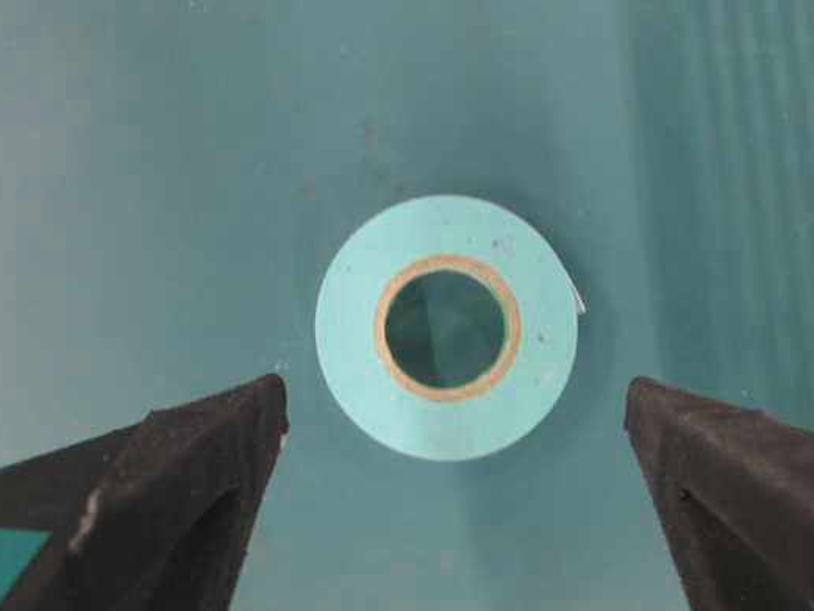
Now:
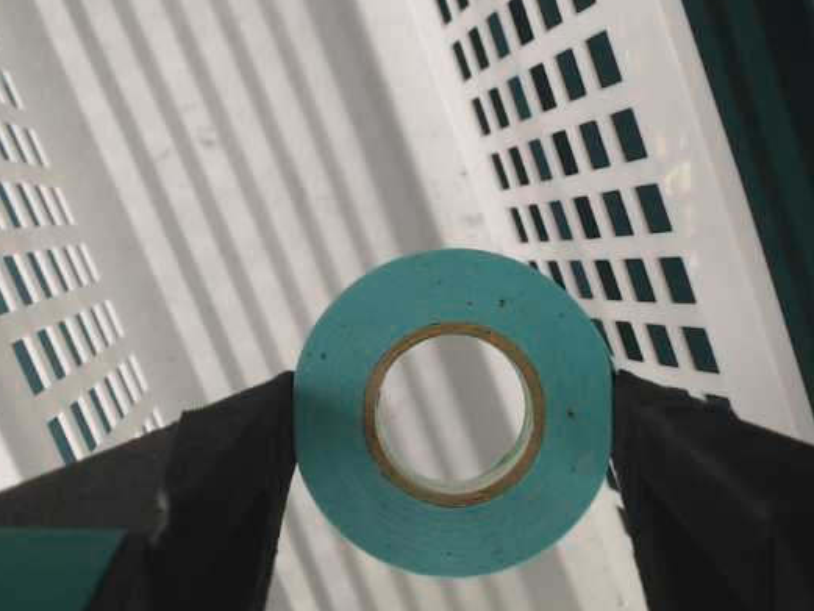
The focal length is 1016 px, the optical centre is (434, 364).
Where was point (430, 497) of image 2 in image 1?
moved
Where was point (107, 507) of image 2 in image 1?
on the gripper
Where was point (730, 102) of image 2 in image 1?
out of view
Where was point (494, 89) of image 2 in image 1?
out of view
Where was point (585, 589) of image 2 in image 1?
out of view
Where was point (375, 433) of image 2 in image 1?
moved
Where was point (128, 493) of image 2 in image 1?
on the gripper
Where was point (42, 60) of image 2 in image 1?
out of view
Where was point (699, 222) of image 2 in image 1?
out of view
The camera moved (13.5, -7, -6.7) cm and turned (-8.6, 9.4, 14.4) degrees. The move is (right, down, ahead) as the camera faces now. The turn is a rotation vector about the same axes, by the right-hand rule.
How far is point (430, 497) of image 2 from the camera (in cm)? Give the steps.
Same point in image 1: it moved, so can't triangulate
Depth by eye ~ 15.5 cm
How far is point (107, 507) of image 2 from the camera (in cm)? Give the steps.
Same point in image 1: it moves with the camera, so can't triangulate
Depth by eye ~ 9.5 cm
